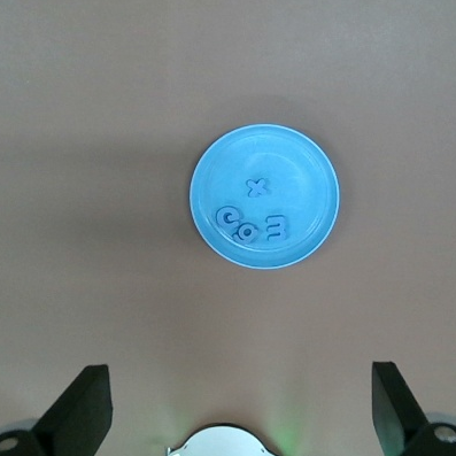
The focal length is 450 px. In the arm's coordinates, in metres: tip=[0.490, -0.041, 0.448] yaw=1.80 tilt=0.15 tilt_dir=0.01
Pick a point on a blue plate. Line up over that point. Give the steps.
Blue plate: at (263, 183)
Spot straight below the gripper: (269, 167)
Offset right in the image ≈ -0.008 m
Offset up in the image ≈ -0.021 m
Image right, in the arm's axes = (cos(yaw), sin(yaw)) = (cos(1.80), sin(1.80)) = (-0.227, 0.974)
Image up, in the arm's axes = (-sin(yaw), cos(yaw)) = (-0.974, -0.227)
Move = offset right × image right + offset up × image up = -0.008 × (-0.227, 0.974) + (-0.021) × (-0.974, -0.227) = (0.022, -0.003) m
Target = tip + move = (0.490, -0.041) + (0.022, -0.003) = (0.512, -0.044) m
Distance to move = √(0.022² + (-0.003)²) = 0.022 m
Lined up before the move (within 0.02 m)? 0.022 ≥ 0.02, so no
